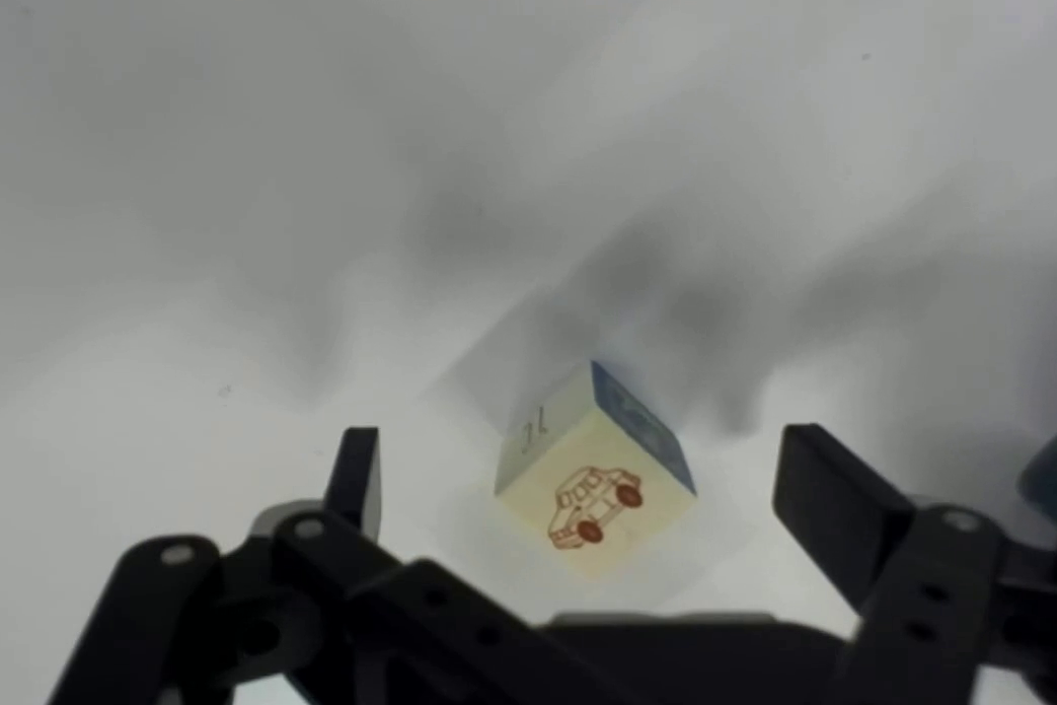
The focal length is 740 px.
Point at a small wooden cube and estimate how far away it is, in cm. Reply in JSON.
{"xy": [593, 473], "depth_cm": 15.4}
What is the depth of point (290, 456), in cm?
19.7
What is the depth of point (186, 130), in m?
0.172
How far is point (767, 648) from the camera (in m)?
0.091
